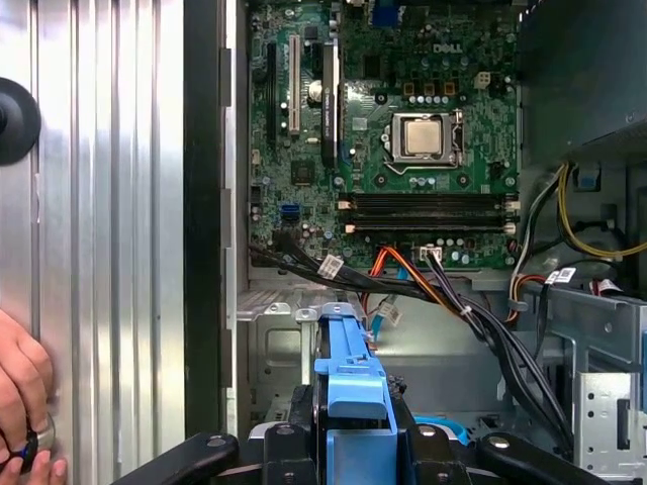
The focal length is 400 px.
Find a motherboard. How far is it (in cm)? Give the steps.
Location: (385, 106)
Opposite edges: (251, 134), (517, 134)
Size in the image = 517 - 251 = 266 px
Physical size ≈ 24.4 cm
Depth = focal length · physical size / size in the image = 400 · 24.4 / 266 = 36.7 cm
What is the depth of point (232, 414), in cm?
21.7
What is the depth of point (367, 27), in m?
0.364
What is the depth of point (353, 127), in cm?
36.6
